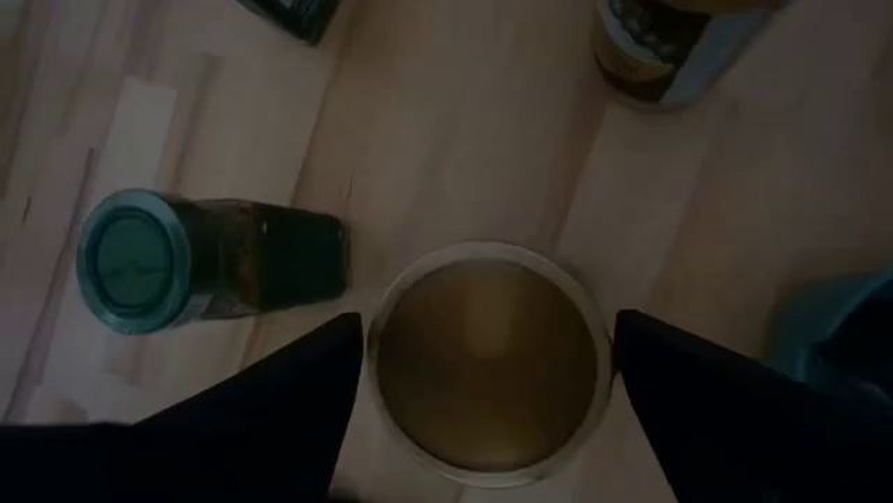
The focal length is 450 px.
Query: Would a left-to-right scan of this photo reach the green-topped jar at pixel [136, 261] before the upright tan-topped jar at pixel [487, 355]?
Options: yes | no
Result: yes
Query: Should a stitched panorama frame go on the left or right edge to reveal more space on the side of the gripper opposite the green-topped jar at pixel [136, 261]?
Options: left | right
Result: right
Query: If fog creeps into the image from the bottom edge, which of the upright tan-topped jar at pixel [487, 355] or the green-topped jar at pixel [136, 261] is swallowed first?
Options: the upright tan-topped jar | the green-topped jar
Result: the upright tan-topped jar
